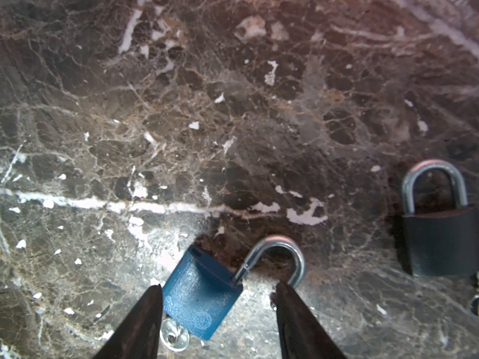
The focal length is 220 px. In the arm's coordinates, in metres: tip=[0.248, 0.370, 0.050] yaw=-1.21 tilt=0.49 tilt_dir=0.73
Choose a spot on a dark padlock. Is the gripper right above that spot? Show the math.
Dark padlock: pixel (442, 234)
Going straight down, the gripper lands at: (223, 270)
Error right in the picture: about 0.101 m
Error up in the picture: about 0.024 m
Picture right, in the arm's axes = (cos(yaw), sin(yaw)) = (cos(-1.21), sin(-1.21)) = (0.353, -0.936)
Picture up, in the arm's axes = (-sin(yaw), cos(yaw)) = (0.936, 0.353)
Move = error right * picture right + error up * picture up = 0.101 * (0.353, -0.936) + 0.024 * (0.936, 0.353) = (0.058, -0.086) m
Goal = tip + move = (0.248, 0.370) + (0.058, -0.086) = (0.306, 0.284) m
Distance to move = sqrt(0.058^2 + (-0.086)^2) = 0.104 m
Lined up (within 0.02 m)? 0.104 >= 0.02, so no
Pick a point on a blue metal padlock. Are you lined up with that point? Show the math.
Blue metal padlock: pixel (201, 291)
Going straight down, the gripper lands at: (223, 270)
Error right in the picture: about -0.011 m
Error up in the picture: about -0.010 m
Picture right, in the arm's axes = (cos(yaw), sin(yaw)) = (cos(-1.21), sin(-1.21)) = (0.353, -0.936)
Picture up, in the arm's axes = (-sin(yaw), cos(yaw)) = (0.936, 0.353)
Move = error right * picture right + error up * picture up = -0.011 * (0.353, -0.936) + (-0.010) * (0.936, 0.353) = (-0.013, 0.007) m
Goal = tip + move = (0.248, 0.370) + (-0.013, 0.007) = (0.235, 0.377) m
Distance to move = sqrt((-0.013)^2 + 0.007^2) = 0.015 m
Lined up (within 0.02 m)? 0.015 < 0.02, so yes
